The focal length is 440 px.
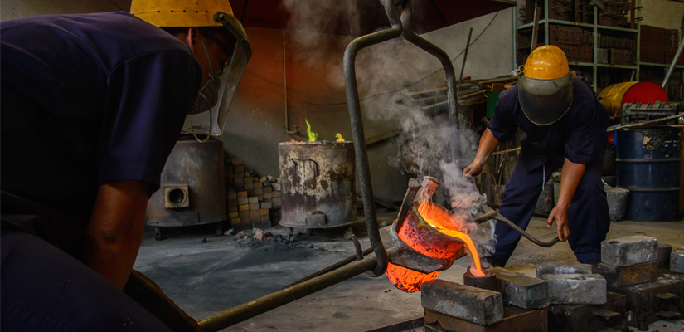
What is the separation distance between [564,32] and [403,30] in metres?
8.40

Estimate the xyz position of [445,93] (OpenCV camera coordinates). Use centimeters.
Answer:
(167, -117, 704)

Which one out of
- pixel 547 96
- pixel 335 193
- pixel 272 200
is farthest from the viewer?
pixel 272 200

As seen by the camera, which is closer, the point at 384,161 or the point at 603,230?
the point at 603,230

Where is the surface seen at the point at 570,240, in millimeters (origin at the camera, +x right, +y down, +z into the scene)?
(1737, 563, 3322)

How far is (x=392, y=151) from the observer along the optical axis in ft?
25.4

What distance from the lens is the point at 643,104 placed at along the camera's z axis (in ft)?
20.8

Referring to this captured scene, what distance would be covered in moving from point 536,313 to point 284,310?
5.18 feet

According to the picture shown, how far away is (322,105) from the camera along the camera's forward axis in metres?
7.36

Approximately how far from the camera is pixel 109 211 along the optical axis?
990 millimetres

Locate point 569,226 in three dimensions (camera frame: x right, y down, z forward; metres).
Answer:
(1.74, 0.46, 3.35)

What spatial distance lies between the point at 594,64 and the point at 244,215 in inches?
299

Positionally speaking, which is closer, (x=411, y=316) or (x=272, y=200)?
(x=411, y=316)

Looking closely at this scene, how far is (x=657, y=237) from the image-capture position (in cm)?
511

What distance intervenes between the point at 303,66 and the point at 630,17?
7535mm

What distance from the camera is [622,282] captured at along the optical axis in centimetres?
275

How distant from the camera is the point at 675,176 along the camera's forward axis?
6.14m

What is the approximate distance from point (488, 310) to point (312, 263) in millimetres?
2538

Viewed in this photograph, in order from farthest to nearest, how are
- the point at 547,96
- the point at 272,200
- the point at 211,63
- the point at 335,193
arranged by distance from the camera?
1. the point at 272,200
2. the point at 335,193
3. the point at 547,96
4. the point at 211,63

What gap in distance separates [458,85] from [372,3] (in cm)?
261

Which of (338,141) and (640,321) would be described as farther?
(338,141)

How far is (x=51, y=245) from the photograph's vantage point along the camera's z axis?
2.86ft

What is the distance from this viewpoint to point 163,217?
5453 mm
